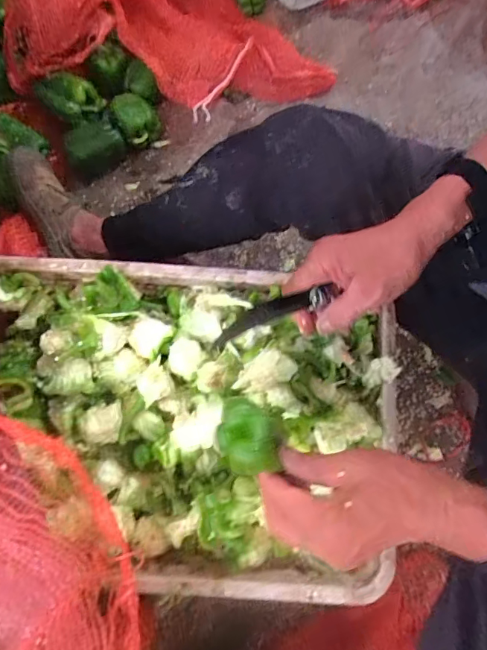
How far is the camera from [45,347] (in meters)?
0.546

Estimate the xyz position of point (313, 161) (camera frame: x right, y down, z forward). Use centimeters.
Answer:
(8.1, -18.8, 50.1)

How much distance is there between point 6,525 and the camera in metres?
0.434

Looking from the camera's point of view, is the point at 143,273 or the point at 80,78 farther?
the point at 80,78

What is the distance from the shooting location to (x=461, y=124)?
85.6cm

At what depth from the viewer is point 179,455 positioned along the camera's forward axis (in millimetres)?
517

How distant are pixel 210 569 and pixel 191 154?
0.710 m

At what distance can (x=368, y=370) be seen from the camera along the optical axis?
0.518m

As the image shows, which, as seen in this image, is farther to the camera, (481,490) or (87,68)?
(87,68)

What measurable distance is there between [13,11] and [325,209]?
2.182 ft

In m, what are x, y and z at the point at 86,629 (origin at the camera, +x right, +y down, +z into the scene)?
(-0.139, 0.271, 0.427)

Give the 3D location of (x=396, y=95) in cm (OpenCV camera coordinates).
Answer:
(31.4, -46.9, 87.4)

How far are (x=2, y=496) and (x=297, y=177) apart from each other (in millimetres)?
443

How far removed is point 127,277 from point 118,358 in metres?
0.098

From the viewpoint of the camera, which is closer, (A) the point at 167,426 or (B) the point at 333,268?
(B) the point at 333,268

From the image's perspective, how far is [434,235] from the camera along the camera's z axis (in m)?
0.385

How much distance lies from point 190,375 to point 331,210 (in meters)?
0.253

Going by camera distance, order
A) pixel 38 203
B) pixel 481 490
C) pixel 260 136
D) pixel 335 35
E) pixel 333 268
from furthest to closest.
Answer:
1. pixel 335 35
2. pixel 38 203
3. pixel 260 136
4. pixel 333 268
5. pixel 481 490

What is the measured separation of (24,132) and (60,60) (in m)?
0.152

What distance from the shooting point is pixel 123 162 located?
85.6 centimetres

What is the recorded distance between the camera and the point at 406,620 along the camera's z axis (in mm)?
705

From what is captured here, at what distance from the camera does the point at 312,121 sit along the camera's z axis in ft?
1.628

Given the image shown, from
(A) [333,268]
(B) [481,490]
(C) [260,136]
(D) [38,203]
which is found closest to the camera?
(B) [481,490]
